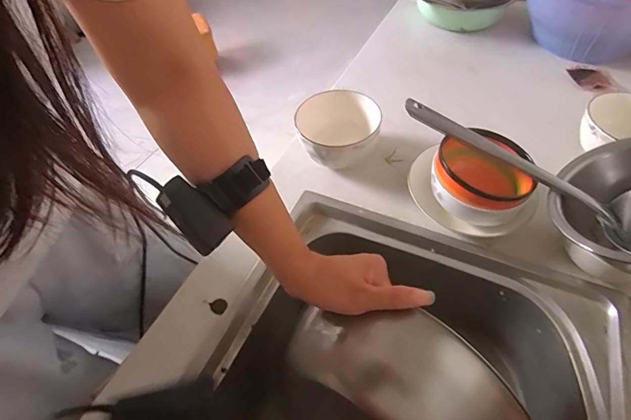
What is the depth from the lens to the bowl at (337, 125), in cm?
60.1
